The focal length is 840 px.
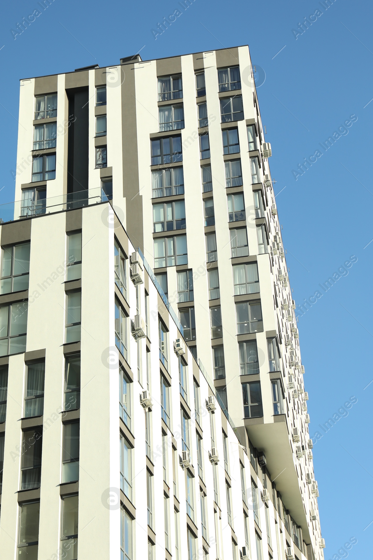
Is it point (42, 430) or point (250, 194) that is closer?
point (42, 430)

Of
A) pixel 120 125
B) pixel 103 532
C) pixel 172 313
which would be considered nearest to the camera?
pixel 103 532

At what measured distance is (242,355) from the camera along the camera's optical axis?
6459cm

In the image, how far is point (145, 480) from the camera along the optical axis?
39567 millimetres

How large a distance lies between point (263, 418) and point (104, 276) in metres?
26.6

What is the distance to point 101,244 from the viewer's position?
4082 centimetres

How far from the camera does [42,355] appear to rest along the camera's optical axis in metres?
38.6

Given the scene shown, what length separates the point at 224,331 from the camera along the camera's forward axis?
65.8m

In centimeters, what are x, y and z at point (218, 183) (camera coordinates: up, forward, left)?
(830, 7221, -278)

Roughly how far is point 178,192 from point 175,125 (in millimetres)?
7152

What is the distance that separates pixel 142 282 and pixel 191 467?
11352 mm

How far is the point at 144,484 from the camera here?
39190mm

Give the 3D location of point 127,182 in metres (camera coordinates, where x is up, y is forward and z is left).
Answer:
(8.64, 74.69, 5.27)

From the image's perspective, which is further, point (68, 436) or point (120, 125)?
point (120, 125)

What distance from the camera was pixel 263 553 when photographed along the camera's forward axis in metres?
60.9

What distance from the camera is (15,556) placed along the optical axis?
3406cm

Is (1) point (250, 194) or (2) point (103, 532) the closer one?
(2) point (103, 532)

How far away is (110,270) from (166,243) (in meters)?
31.4

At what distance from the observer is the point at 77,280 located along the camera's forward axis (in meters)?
40.1

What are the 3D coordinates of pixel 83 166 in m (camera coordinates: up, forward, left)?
(10.37, 77.12, 9.43)

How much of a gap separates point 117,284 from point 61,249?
3302 millimetres

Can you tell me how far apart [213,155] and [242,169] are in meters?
3.08

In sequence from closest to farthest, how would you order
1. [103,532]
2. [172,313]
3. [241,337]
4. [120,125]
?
[103,532], [172,313], [241,337], [120,125]
